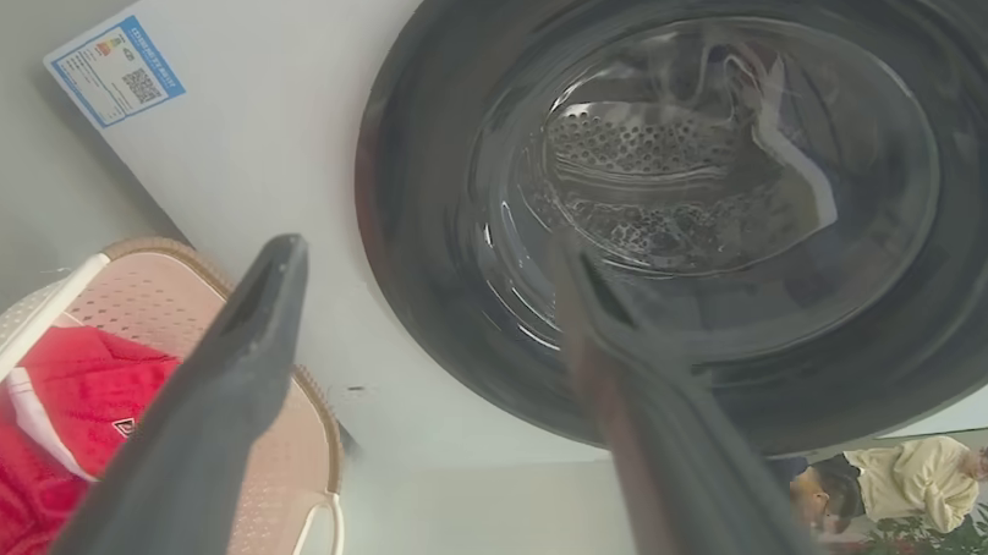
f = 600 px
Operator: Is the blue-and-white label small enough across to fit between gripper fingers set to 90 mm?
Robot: yes
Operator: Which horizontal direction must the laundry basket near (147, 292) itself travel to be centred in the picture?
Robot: right
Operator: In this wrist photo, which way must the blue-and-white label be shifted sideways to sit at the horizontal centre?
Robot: right
